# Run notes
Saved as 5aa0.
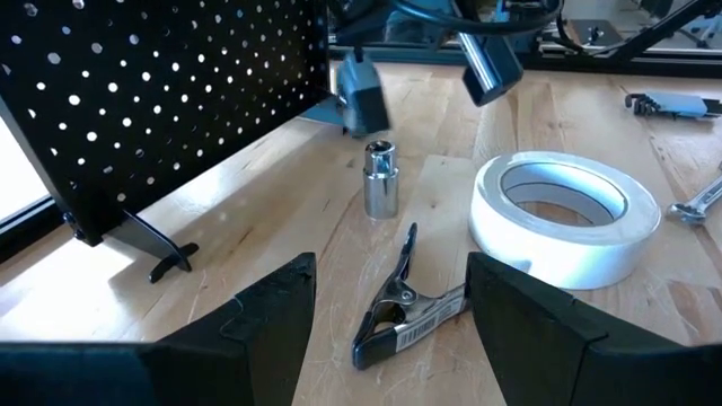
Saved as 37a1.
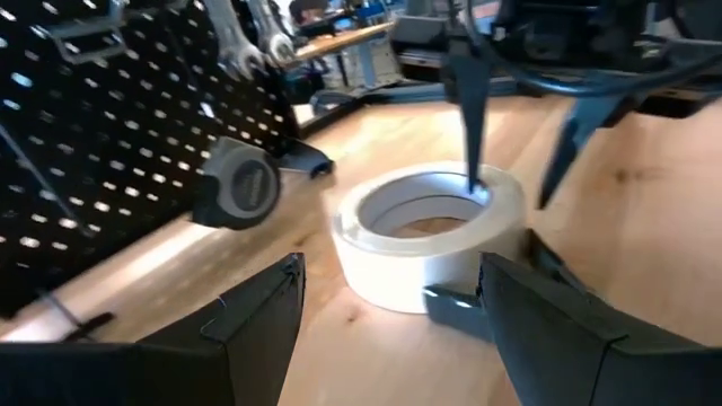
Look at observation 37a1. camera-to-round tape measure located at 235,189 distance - 26 cm
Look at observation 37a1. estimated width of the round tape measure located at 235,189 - 6 cm
